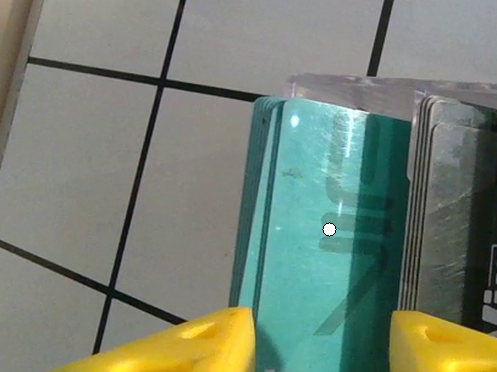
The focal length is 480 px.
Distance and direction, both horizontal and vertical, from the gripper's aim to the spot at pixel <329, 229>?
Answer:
0.2 centimeters right, 0.5 centimeters up
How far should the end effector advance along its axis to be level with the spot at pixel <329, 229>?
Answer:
2.9 centimeters
